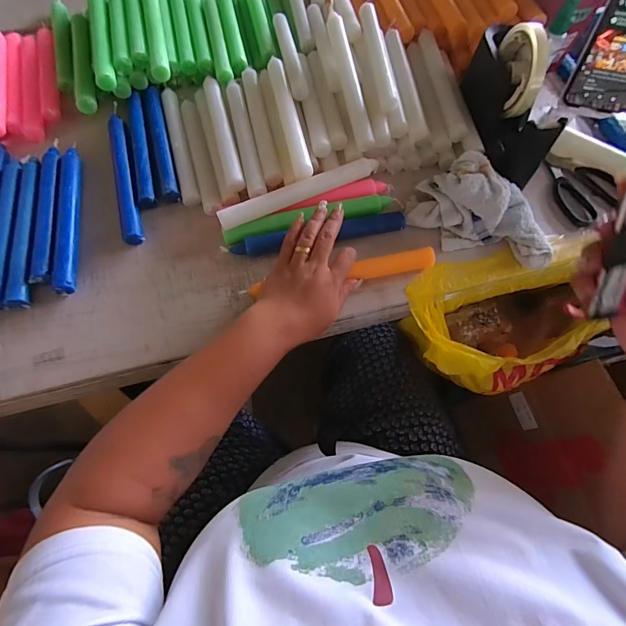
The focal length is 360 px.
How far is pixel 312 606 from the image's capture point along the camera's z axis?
0.194 metres

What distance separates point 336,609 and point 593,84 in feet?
1.896

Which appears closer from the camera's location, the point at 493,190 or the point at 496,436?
the point at 493,190

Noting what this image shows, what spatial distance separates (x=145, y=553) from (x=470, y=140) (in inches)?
20.92

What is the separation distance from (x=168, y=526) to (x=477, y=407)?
54.2 centimetres

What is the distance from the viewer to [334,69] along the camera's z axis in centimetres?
45.4

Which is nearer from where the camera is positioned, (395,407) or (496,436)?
(395,407)

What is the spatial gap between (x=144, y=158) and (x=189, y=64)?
0.535 feet

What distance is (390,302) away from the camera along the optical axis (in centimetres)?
41.3

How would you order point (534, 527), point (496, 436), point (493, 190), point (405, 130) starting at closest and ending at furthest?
point (534, 527), point (493, 190), point (405, 130), point (496, 436)

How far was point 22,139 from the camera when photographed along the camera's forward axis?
476 mm

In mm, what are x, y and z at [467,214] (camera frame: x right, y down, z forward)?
(180, -115, 418)

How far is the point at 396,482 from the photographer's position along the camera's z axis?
0.843ft

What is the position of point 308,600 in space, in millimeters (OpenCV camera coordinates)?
(-2, 152, 196)

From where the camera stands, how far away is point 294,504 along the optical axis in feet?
0.826

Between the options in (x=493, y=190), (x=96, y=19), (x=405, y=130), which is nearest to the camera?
(x=493, y=190)

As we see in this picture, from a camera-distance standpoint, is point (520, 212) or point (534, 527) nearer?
point (534, 527)

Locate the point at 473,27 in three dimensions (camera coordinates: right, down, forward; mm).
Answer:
(218, -387, 480)

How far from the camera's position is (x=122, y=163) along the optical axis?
0.450m

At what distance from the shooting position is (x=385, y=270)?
40.6 centimetres

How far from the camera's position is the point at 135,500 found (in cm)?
26.9

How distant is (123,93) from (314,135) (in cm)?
27.5

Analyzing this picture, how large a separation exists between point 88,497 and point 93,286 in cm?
24.1
